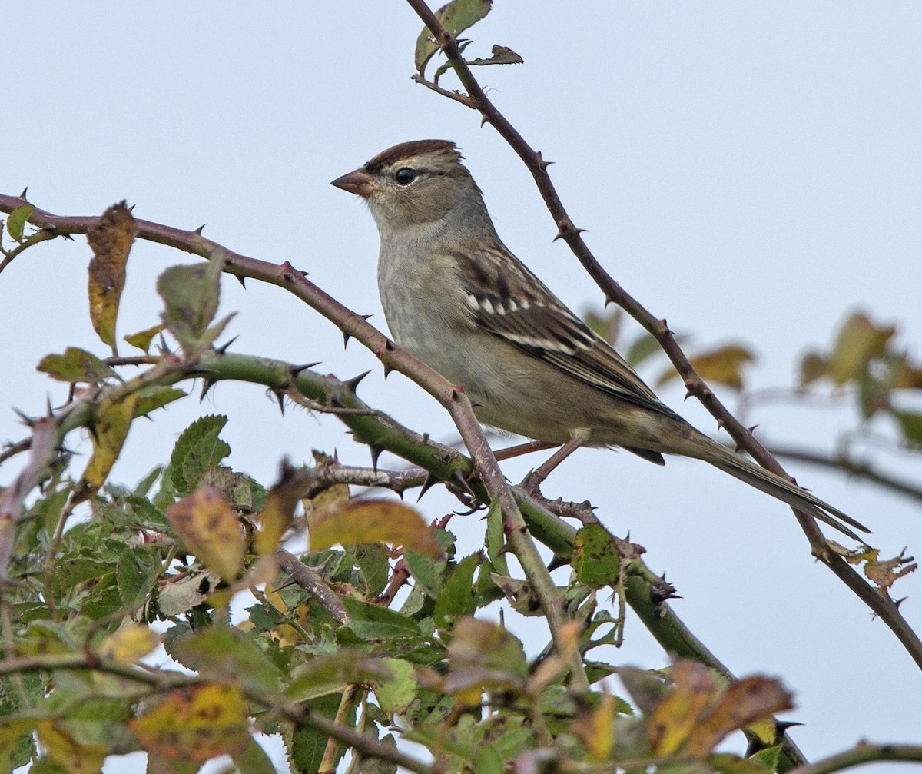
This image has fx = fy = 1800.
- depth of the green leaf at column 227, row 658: 407 millimetres
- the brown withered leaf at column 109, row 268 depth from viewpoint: 461 millimetres
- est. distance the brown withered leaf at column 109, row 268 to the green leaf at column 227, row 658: 112 millimetres
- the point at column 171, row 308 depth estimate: 439 millimetres
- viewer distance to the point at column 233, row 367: 478 millimetres
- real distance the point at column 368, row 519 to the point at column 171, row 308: 73 millimetres
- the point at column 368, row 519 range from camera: 418 millimetres
